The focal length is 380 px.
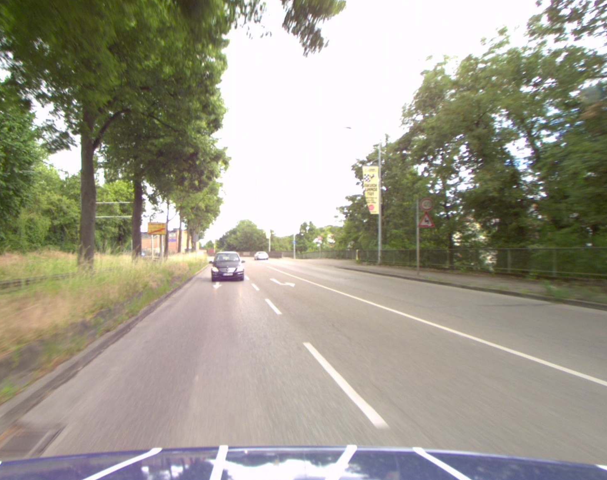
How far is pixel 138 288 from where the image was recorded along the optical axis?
1001 centimetres

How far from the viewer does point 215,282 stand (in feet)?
64.8

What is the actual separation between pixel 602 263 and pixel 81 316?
15.2 meters

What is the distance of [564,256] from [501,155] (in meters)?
4.85

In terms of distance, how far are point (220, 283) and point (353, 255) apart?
27.6 m

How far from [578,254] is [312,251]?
160 feet

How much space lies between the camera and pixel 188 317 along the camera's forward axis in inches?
366

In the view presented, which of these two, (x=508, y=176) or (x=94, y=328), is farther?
(x=508, y=176)

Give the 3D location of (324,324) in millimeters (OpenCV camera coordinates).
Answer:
(362, 1849, 8461)

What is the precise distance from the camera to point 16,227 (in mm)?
27836

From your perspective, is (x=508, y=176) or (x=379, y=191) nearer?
(x=508, y=176)

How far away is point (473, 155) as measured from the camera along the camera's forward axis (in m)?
18.2

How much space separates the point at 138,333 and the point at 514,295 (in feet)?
35.8

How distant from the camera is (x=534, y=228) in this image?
19.8 m

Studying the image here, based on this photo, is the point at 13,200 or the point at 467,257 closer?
the point at 467,257

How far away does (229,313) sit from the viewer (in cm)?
999

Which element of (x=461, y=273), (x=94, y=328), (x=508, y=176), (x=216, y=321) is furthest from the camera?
(x=461, y=273)

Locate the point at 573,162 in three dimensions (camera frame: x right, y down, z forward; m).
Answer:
(6.97, -2.04, 12.08)

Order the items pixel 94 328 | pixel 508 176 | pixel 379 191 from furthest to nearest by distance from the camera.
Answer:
pixel 379 191 → pixel 508 176 → pixel 94 328

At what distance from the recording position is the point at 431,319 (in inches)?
369

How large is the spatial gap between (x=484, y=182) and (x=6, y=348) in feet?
55.0

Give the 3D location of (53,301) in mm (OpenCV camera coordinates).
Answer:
(-5380, 1306, 7189)

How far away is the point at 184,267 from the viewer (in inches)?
826
